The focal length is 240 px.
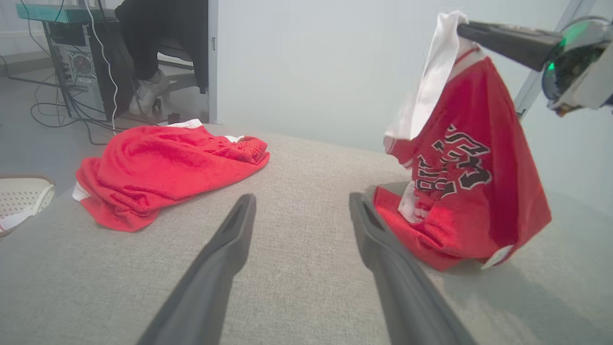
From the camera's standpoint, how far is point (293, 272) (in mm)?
232

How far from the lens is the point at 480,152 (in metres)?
0.233

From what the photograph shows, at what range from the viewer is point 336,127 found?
2.665 ft

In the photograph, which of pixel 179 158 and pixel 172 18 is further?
pixel 172 18

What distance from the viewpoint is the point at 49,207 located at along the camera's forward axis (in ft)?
0.826

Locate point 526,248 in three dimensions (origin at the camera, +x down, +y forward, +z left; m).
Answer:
(0.114, 0.314, -0.308)

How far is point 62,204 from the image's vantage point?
0.843 feet

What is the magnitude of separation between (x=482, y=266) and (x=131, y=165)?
1.439 feet

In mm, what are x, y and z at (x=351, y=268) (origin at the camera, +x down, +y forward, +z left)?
(106, 245, -49)

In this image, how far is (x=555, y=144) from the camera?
0.801m

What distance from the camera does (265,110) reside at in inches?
31.50

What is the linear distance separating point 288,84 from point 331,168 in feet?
1.451

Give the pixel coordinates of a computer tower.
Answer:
(76, 72)

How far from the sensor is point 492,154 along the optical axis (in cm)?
22.5

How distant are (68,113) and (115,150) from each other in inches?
49.29

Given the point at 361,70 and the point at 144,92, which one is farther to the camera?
the point at 144,92

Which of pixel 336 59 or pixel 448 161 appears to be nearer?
pixel 448 161

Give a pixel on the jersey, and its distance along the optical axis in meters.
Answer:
(464, 182), 0.249 meters

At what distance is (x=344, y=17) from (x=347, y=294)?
0.680 metres
